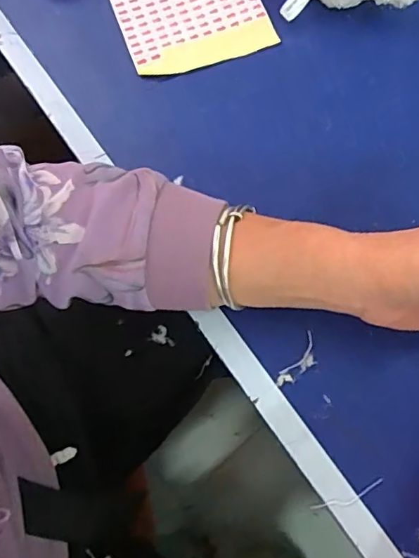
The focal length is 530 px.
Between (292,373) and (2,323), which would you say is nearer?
(292,373)

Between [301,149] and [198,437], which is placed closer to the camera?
[301,149]

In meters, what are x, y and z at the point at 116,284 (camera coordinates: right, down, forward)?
(-0.055, 0.001, 0.337)

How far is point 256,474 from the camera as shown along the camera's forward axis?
2.856 ft

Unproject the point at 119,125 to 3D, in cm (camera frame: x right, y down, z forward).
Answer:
(-6.9, -12.3, 42.2)

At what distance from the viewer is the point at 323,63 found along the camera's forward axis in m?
0.412

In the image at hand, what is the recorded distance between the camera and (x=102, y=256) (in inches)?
13.05

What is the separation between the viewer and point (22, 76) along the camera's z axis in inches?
16.90

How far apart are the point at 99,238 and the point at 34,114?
1.285 ft

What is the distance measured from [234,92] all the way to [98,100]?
0.356 feet

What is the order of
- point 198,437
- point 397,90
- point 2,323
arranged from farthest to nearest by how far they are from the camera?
1. point 198,437
2. point 2,323
3. point 397,90

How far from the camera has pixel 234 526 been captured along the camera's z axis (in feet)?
2.778

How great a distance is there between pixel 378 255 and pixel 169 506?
67.8 centimetres

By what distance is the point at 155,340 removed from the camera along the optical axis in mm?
442

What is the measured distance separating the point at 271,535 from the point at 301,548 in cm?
5.0

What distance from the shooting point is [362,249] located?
29.9 centimetres

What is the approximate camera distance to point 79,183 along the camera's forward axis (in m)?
0.341

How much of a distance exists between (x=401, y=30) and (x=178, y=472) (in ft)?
2.319

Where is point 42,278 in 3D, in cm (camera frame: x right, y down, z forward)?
(-10.2, -0.3, 34.8)

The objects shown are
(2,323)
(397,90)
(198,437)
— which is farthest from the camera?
(198,437)

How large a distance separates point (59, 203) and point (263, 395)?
180 mm

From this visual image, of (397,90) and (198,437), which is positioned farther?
(198,437)

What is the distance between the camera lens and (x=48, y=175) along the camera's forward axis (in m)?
0.347
